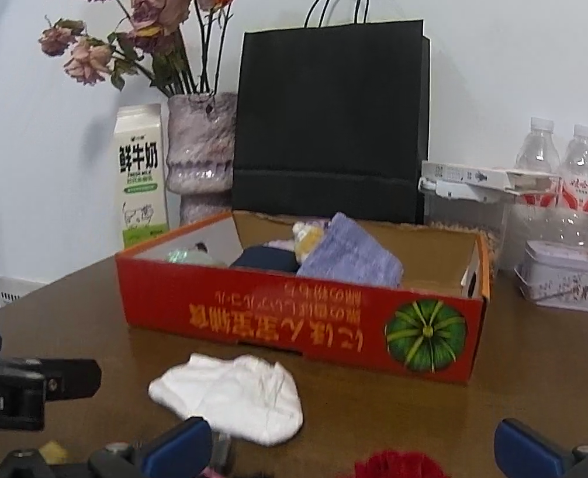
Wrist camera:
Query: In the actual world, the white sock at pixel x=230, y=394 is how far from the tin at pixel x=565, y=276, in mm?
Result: 387
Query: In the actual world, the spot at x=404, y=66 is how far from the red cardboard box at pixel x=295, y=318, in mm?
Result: 329
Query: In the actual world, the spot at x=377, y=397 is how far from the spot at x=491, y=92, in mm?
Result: 467
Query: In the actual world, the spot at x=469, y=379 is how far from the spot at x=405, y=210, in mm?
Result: 263
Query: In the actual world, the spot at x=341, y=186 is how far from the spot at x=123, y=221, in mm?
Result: 327
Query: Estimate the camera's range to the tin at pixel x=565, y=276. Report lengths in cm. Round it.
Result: 42
